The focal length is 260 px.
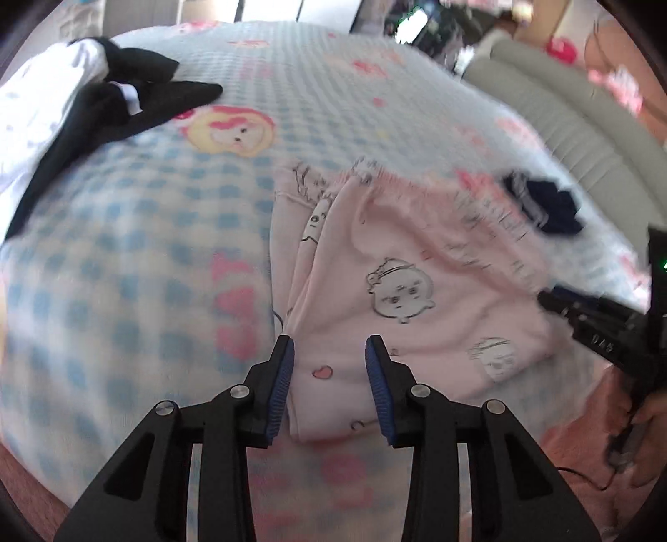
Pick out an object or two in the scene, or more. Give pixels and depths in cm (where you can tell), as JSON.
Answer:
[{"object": "checked bedspread", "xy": [138, 249], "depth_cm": 12.9}, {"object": "grey padded headboard", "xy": [584, 124]}]

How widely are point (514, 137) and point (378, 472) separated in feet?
2.641

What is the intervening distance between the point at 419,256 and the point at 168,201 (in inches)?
7.19

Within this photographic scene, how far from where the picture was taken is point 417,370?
0.429 feet

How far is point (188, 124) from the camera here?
0.708ft

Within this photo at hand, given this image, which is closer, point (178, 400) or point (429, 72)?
point (178, 400)

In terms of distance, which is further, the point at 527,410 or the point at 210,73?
the point at 210,73

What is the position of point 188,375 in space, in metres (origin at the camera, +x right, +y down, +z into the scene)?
(-0.067, 0.047, 0.106)

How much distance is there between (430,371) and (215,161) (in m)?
0.226

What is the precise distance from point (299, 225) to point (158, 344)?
109 mm

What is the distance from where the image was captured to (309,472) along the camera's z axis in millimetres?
97

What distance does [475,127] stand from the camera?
0.462 meters

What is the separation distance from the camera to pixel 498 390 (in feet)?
0.465

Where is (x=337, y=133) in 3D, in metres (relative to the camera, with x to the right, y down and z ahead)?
(0.012, -0.170, 0.269)

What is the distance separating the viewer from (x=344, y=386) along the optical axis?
0.116 metres

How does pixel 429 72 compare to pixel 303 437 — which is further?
pixel 429 72

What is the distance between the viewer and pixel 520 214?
30.7 centimetres

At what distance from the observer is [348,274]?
149mm
